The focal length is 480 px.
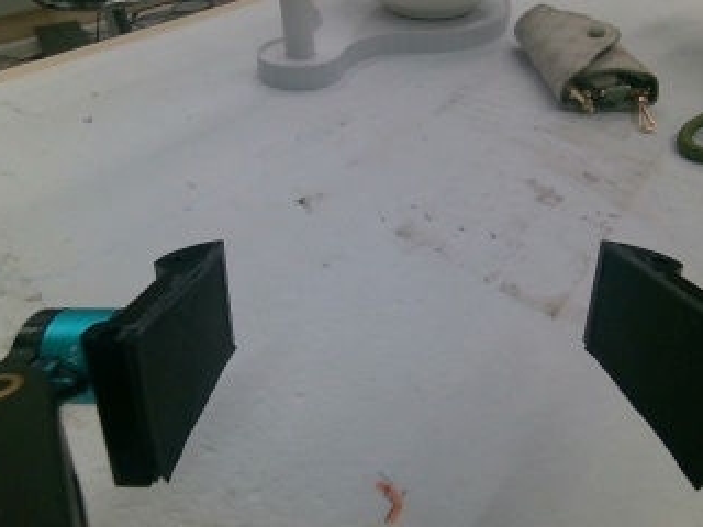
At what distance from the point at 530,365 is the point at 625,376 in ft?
0.232

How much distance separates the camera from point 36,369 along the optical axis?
70mm

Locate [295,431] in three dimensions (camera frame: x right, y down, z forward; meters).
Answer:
(-0.017, 0.051, 0.144)

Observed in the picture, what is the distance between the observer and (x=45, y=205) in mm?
225

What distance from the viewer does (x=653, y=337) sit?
3.23 inches

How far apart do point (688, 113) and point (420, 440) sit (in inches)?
11.14

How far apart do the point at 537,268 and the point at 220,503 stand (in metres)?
0.142

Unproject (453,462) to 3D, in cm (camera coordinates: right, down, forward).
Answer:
(3.0, 5.8, 13.7)

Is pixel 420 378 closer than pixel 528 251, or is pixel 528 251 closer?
pixel 420 378

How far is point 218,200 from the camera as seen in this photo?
0.226m

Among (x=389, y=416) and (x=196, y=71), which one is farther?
(x=196, y=71)

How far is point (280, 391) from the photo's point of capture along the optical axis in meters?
0.154

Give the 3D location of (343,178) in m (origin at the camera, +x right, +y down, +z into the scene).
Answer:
(-0.004, -0.042, 0.238)

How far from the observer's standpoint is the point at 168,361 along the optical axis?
7.6 cm

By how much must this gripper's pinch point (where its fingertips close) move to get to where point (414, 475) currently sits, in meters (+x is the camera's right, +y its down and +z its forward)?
(0.004, 0.053, 0.021)

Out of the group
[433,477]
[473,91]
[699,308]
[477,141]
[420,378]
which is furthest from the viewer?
[473,91]

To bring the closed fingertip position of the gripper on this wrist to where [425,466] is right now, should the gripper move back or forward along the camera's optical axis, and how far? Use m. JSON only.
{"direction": "forward", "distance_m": 0.023}

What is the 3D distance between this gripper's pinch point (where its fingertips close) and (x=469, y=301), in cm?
7.4

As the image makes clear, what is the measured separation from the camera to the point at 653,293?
0.269 ft

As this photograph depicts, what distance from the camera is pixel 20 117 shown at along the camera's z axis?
286 mm

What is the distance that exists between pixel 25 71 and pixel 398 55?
0.855ft

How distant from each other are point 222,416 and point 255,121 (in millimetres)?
186

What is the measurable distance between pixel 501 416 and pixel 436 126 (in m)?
0.181

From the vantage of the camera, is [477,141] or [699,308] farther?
[477,141]

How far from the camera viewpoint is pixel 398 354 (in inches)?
6.44

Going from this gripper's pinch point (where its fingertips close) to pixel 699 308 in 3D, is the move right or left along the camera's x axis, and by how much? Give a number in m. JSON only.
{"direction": "right", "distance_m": 0.041}

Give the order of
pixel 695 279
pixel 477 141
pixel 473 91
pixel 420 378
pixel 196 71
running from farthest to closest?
1. pixel 196 71
2. pixel 473 91
3. pixel 477 141
4. pixel 695 279
5. pixel 420 378
